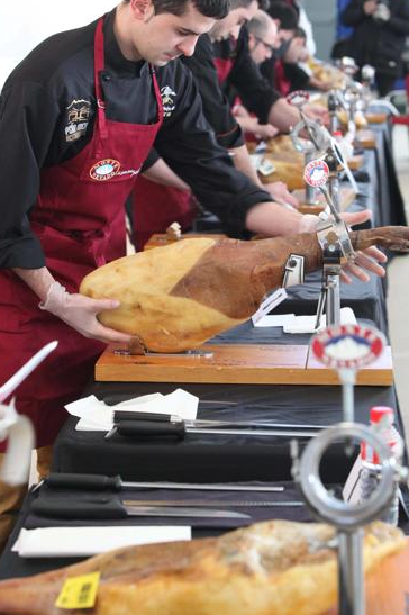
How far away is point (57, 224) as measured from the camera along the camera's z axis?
7.67 feet

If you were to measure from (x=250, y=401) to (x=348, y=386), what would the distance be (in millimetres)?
825

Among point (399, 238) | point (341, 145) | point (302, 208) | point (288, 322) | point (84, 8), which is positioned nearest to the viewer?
point (399, 238)

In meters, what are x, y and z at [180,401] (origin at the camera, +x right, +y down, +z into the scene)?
(-0.05, 0.18, 1.99)

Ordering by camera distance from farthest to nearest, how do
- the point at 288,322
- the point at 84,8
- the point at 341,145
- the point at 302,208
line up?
the point at 84,8, the point at 341,145, the point at 302,208, the point at 288,322

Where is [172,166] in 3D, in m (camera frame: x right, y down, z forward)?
(-0.08, -0.37, 2.78)

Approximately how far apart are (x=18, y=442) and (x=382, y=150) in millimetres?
4829

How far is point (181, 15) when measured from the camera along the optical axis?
82.9 inches

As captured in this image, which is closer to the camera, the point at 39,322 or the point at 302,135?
the point at 39,322

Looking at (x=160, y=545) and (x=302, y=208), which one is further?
(x=302, y=208)

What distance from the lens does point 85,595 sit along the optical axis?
1.26 m

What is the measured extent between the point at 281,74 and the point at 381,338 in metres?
5.66

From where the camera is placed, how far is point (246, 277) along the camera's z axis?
2.10 m

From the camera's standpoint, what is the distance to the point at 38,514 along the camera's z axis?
1.59m

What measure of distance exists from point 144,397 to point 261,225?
84cm

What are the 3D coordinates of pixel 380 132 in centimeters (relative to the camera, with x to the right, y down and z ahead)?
(100, -100, 605)

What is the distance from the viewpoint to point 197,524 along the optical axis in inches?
61.1

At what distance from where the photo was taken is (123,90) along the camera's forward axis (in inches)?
90.5

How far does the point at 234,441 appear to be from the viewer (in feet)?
6.00

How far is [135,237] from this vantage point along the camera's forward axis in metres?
4.08

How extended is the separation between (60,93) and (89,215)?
0.32 m

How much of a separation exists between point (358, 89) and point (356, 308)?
11.3 ft

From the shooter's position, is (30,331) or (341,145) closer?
(30,331)
